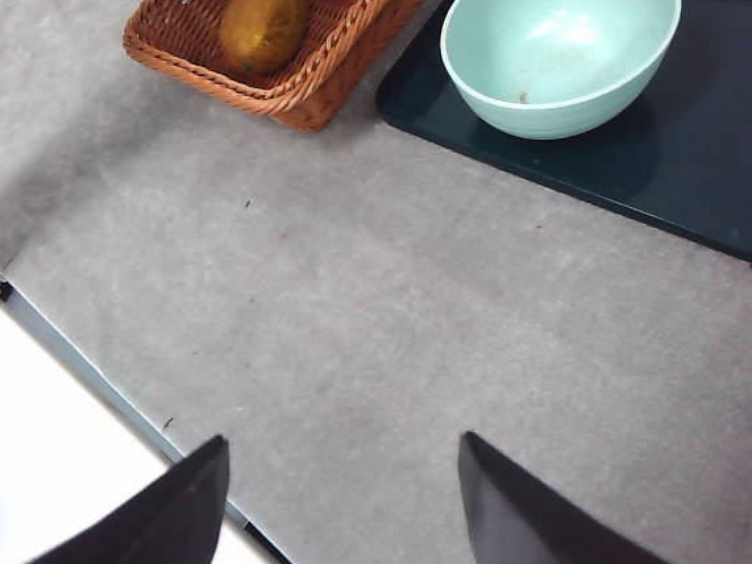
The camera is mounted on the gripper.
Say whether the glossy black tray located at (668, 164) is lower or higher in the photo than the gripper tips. Higher.
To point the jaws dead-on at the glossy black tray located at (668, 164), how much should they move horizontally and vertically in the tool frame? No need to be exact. Right by 17 cm, up by 3 cm.
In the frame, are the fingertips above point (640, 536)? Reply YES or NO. YES.
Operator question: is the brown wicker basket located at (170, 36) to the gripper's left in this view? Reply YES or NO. YES.
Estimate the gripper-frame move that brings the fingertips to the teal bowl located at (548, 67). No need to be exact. Right by 13 cm, up by 8 cm, forward by 29 cm.
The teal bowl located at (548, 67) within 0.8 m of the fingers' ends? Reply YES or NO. YES.
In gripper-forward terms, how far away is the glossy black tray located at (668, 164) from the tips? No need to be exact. 22 cm.
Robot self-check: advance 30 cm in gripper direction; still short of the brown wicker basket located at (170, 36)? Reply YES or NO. YES.
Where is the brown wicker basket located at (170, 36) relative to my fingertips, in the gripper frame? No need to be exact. Left by 13 cm, up by 10 cm, forward by 41 cm.
